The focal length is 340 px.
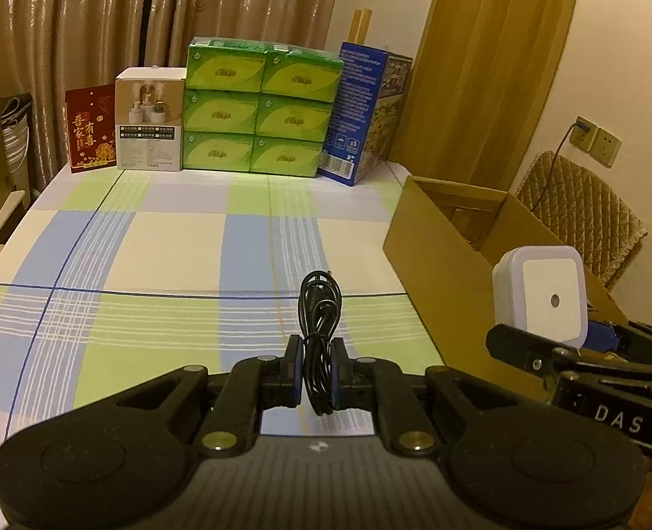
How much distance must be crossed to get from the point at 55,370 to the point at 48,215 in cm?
29.5

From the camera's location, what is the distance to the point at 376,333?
0.39m

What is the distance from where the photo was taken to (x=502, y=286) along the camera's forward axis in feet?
0.54

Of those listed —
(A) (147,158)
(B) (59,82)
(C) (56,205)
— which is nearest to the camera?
(C) (56,205)

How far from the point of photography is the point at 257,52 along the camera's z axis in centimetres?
45.8

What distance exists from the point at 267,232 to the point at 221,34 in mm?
1159

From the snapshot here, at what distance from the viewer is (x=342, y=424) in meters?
0.29

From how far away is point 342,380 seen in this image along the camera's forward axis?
0.10m

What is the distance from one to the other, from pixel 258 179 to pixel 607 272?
83.6 centimetres

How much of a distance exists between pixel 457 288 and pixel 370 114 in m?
0.38

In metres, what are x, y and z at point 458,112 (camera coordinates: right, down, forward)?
(0.349, -0.397, 0.772)

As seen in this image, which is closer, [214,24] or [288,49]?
[288,49]

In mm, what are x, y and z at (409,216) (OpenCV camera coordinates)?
(111, -65, 439)

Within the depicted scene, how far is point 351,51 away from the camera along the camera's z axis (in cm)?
51.3

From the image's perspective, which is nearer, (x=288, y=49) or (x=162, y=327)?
(x=162, y=327)

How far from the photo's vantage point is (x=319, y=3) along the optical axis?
1.16 m

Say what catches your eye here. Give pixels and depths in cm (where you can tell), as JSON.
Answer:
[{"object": "bundled black cable", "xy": [321, 319]}, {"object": "red card", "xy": [91, 131], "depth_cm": 46.3}, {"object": "white product box", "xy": [150, 119], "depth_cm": 49.0}, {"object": "table", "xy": [154, 246], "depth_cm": 40.8}, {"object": "blue carton", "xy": [366, 113], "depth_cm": 56.9}]

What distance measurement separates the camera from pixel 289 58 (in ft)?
1.57
